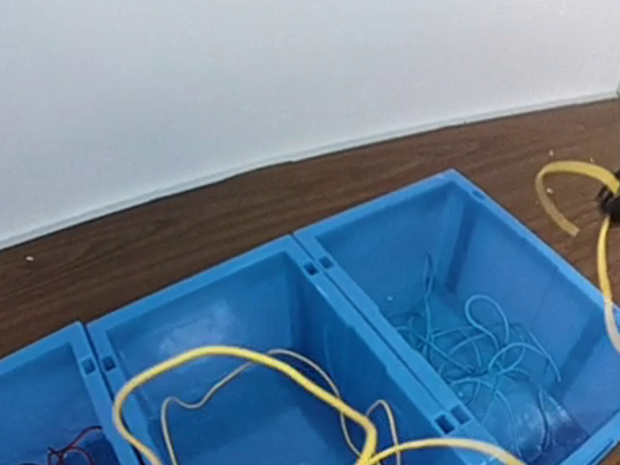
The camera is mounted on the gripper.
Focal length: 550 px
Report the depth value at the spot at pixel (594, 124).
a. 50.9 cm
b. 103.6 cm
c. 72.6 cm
c
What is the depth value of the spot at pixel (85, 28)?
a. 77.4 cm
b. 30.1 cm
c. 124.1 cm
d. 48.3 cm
d
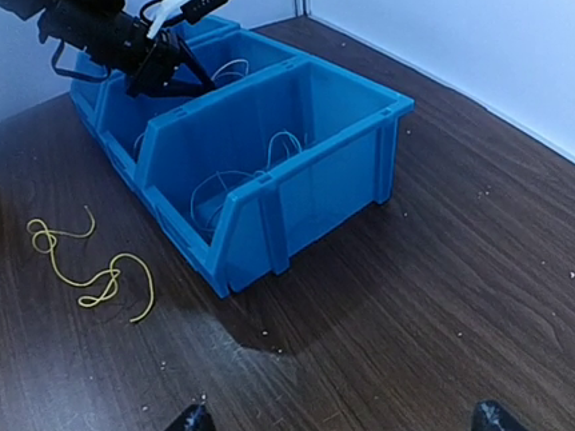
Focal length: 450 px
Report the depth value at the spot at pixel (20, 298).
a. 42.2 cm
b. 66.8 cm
a
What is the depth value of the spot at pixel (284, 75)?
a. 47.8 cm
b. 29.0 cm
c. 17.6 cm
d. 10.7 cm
a
